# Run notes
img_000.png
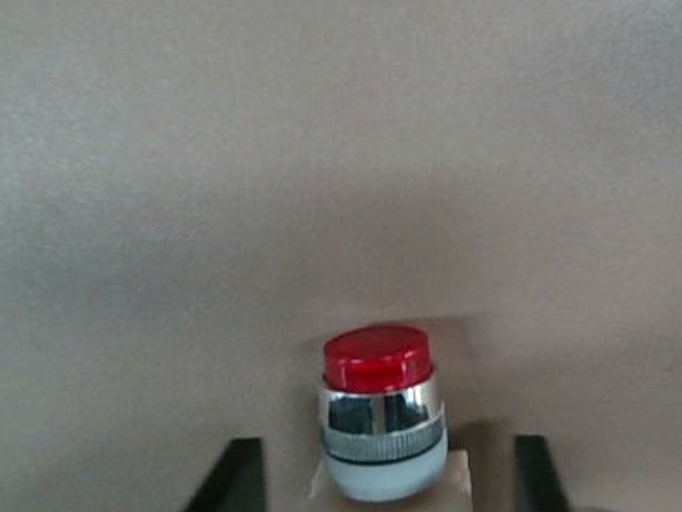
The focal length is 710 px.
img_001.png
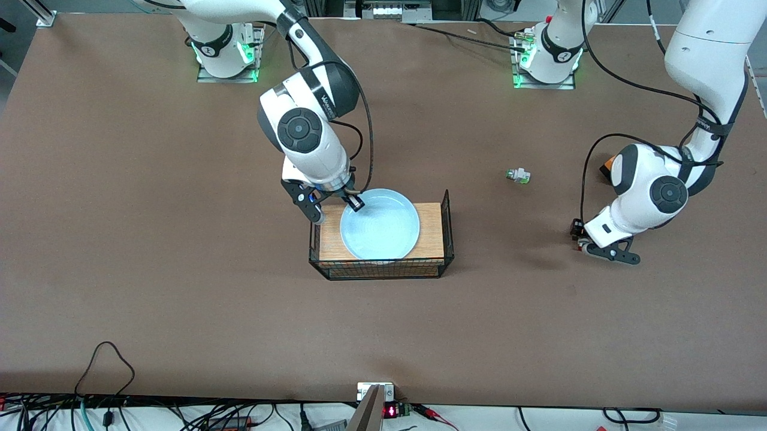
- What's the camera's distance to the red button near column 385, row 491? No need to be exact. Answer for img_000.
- ~15 cm.
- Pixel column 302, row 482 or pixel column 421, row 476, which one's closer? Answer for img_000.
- Pixel column 421, row 476.
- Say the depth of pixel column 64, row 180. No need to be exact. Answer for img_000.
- ~17 cm.
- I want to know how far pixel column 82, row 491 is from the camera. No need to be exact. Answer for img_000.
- ~19 cm.
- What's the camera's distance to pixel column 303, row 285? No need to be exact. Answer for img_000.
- ~17 cm.
